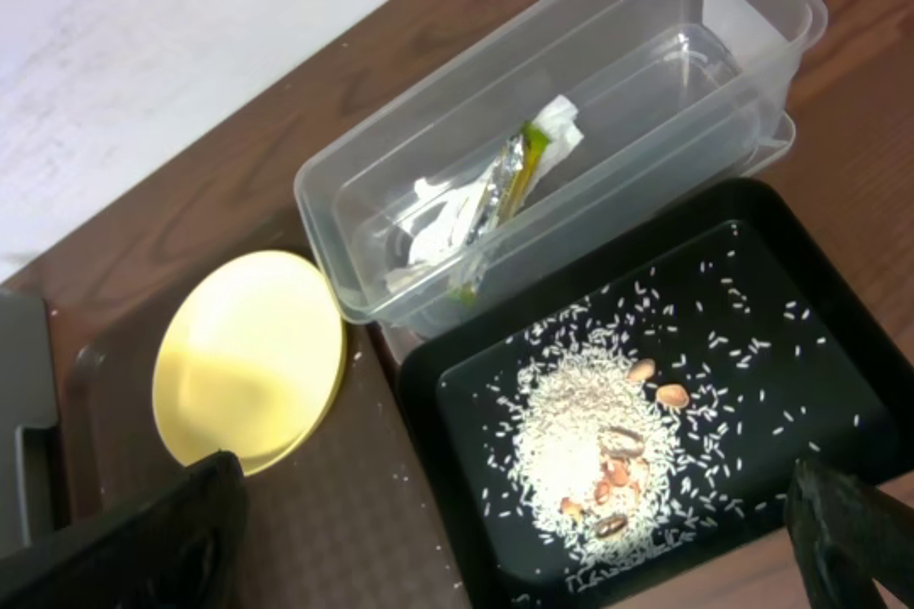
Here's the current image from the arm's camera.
Question: Give the along-axis distance from the fingertip plane to the yellow plate seen at x=253, y=345.
Answer: Approximately 32.9 cm.

Question: How far should the hand move laterally to line up with the yellow plate seen at x=253, y=345?
Answer: Just about 21.7 cm left.

Question: Side offset from my fingertips to the black tray seen at x=850, y=379?
Answer: Estimate: 19.5 cm right.

Question: What is the depth value of the black tray seen at x=850, y=379?
Answer: The depth is 31.3 cm.

